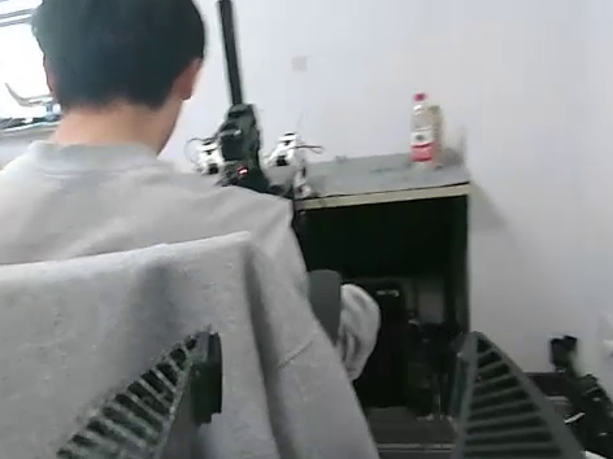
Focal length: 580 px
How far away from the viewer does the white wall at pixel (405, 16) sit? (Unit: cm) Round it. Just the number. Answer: 174
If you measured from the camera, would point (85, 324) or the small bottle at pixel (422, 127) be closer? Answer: point (85, 324)
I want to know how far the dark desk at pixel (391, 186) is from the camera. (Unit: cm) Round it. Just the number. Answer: 150
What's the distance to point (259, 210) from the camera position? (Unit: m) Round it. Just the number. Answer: 0.60
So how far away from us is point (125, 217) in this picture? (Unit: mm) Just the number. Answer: 560
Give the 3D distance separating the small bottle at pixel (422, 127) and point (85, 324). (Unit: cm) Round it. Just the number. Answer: 135
